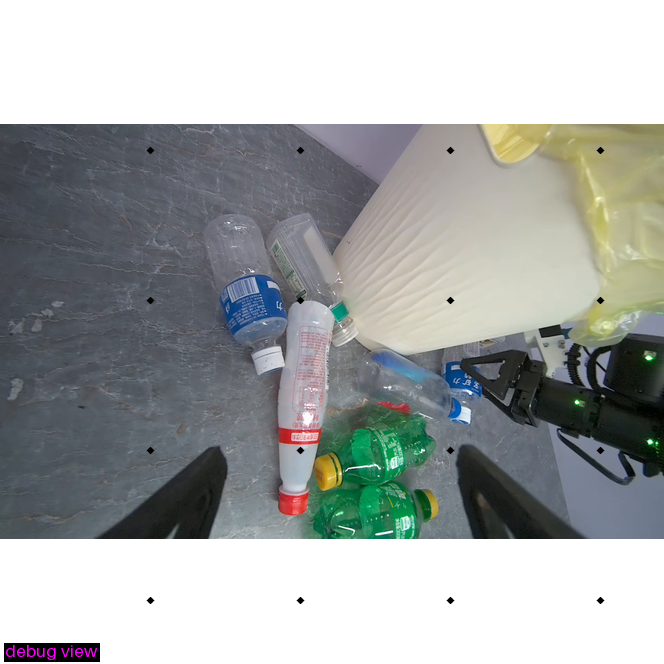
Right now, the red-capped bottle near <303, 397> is 15.1 cm from the gripper tips.
